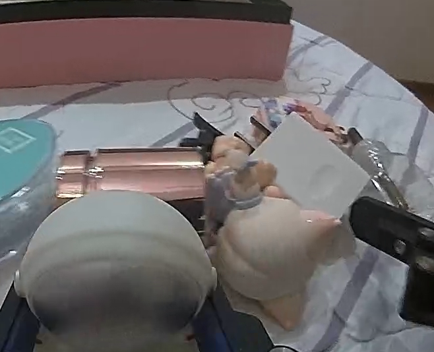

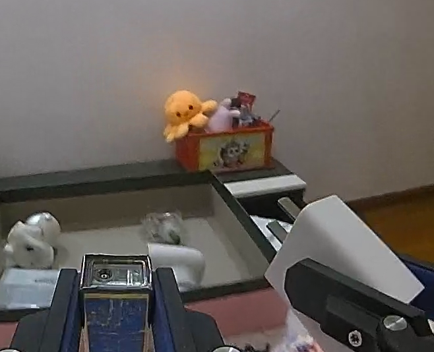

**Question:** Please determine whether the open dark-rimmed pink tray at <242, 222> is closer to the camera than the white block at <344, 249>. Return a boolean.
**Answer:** false

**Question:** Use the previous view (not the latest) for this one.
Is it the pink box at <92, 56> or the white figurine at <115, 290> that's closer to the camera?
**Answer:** the white figurine

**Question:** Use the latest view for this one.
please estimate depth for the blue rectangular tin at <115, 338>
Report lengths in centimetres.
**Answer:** about 10.9 cm

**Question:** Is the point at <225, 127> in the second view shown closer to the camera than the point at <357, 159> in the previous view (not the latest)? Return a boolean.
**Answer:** false

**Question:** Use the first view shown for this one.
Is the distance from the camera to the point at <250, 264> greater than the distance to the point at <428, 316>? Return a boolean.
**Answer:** true

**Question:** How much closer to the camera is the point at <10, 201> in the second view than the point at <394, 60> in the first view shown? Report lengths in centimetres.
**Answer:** 160.8 cm

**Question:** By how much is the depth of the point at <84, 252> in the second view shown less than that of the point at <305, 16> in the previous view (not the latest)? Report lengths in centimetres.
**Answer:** 126.3 cm

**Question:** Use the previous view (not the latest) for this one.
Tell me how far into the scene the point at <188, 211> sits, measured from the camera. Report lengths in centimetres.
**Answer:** about 13.4 cm

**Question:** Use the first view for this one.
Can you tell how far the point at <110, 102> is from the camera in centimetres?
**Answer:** about 23.7 cm

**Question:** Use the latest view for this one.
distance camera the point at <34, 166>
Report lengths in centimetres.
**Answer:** about 139.0 cm

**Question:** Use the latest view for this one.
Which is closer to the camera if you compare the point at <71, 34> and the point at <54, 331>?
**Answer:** the point at <54, 331>

